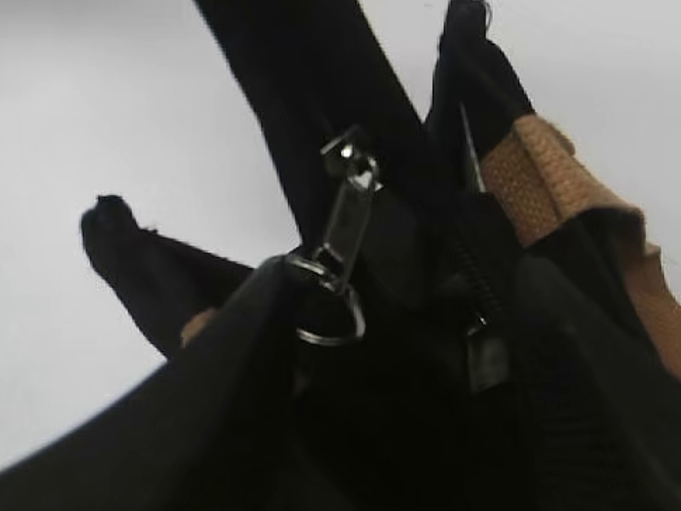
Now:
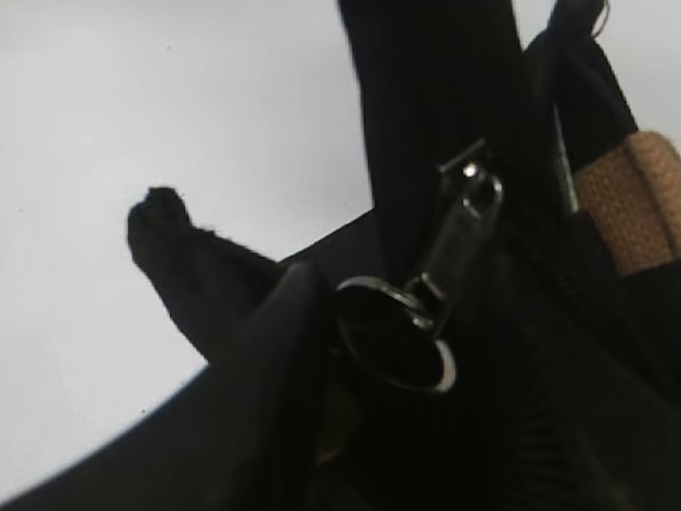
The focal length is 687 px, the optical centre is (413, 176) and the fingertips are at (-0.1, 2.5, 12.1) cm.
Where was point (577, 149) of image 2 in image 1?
[480, 140]
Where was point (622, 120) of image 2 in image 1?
[512, 109]
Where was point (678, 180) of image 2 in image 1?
[558, 156]
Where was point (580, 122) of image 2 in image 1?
[479, 116]
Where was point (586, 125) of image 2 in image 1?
[483, 117]
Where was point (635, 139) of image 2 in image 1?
[519, 124]
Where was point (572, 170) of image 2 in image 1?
[478, 160]
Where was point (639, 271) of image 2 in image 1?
[536, 241]
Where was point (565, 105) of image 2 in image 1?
[467, 103]
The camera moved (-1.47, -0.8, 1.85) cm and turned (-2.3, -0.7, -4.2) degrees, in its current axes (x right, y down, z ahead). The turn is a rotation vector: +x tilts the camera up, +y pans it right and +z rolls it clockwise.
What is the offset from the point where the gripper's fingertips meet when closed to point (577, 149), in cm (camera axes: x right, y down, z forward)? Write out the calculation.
Match in image 1: (480, 140)
Lens distortion: small
Corrected for the turn = (480, 140) rotated by (2.3, 0.7, 4.2) degrees = (492, 118)
Parallax in x = 492 - 577 = -85 px
Pixels from centre = 492 - 413 = 79 px
Depth = (focal length · move right - pixels from centre · move ahead) / parallax = (687 · (-1.47) - 79 · 1.85) / (-85) = (-1009.89 - 146.15) / (-85) = -1156.04 / (-85) = 13.6 cm
Right of the camera = (x - centre x) · depth / focal length = (577 - 413) · 13.6 / 687 = 3.2 cm
Down from the camera = (y - centre y) · depth / focal length = (149 - 176) · 13.6 / 687 = -0.5 cm
Offset = (right, down, depth) - fingertips = (3.2, -0.5, 13.6) - (-0.1, 2.5, 12.1) = (3.3, -3.0, 1.5) cm
Between the fingers? no
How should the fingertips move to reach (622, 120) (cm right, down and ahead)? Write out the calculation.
Match in image 1: (512, 109)
Lens distortion: small
Corrected for the turn = (512, 109) rotated by (2.3, 0.7, 4.2) degrees = (527, 89)
Parallax in x = 527 - 622 = -95 px
Pixels from centre = 527 - 413 = 114 px
Depth = (focal length · move right - pixels from centre · move ahead) / parallax = (687 · (-1.47) - 114 · 1.85) / (-95) = (-1009.89 - 210.9) / (-95) = -1220.79 / (-95) = 12.9 cm
Right of the camera = (x - centre x) · depth / focal length = (622 - 413) · 12.9 / 687 = 3.9 cm
Down from the camera = (y - centre y) · depth / focal length = (120 - 176) · 12.9 / 687 = -1.1 cm
Offset = (right, down, depth) - fingertips = (3.9, -1.1, 12.9) - (-0.1, 2.5, 12.1) = (4.0, -3.6, 0.8) cm
Between the fingers? no
